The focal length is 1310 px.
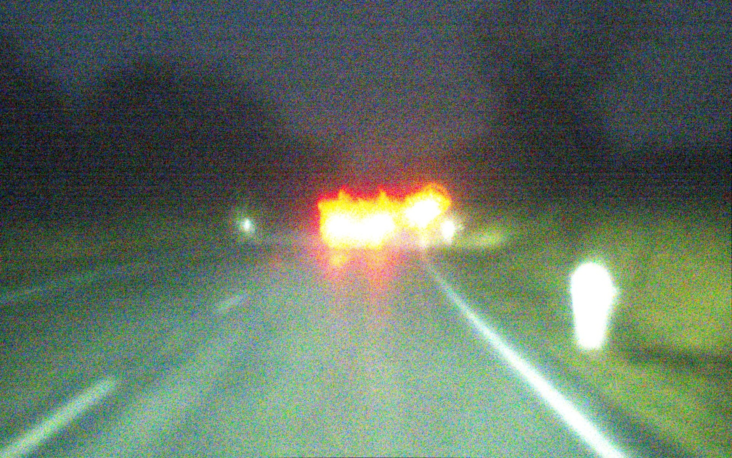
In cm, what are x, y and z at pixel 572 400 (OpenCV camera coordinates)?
(167, 140, 1045)

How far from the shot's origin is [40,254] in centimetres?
3540

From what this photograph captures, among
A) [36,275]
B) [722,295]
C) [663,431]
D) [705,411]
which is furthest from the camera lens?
[36,275]

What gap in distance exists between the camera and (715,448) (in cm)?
817

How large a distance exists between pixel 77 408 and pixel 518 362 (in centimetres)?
517

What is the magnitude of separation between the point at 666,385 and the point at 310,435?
3801mm

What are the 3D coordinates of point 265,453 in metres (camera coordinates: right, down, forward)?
(-0.61, 1.42, 8.20)

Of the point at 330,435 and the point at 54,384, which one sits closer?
the point at 330,435

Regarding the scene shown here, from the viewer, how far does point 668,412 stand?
9.67 m

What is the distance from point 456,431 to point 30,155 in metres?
38.4

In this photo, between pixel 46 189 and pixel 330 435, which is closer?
pixel 330 435

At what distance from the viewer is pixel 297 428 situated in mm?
8957

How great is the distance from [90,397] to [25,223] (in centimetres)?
3125

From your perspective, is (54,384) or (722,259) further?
(722,259)

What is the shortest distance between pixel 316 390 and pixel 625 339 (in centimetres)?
623

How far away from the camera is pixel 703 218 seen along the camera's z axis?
27.2m

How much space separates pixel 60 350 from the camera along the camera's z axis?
13527 millimetres

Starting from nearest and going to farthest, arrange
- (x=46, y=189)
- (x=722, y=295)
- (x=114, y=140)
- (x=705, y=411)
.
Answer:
1. (x=705, y=411)
2. (x=722, y=295)
3. (x=46, y=189)
4. (x=114, y=140)

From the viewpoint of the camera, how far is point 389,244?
43.0m

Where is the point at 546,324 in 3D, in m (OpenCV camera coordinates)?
(2.44, 1.32, 17.38)

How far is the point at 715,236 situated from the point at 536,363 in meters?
13.5

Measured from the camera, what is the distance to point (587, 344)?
47.0 ft

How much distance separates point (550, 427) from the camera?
9042mm
